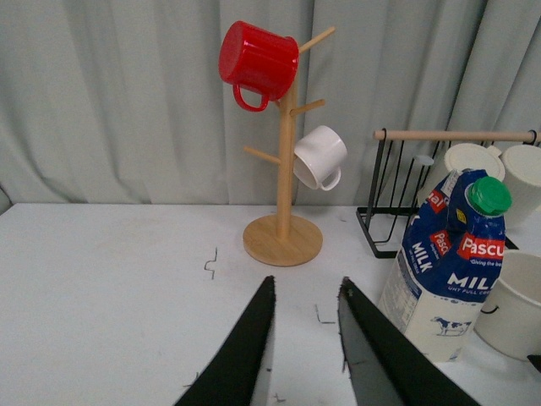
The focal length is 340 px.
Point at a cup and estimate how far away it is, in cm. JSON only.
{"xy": [319, 152], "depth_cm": 46.5}
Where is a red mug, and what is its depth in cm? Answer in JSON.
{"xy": [258, 63], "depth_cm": 35.5}
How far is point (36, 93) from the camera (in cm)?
49.6
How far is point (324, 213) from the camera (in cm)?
62.1
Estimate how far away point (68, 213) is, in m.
0.612
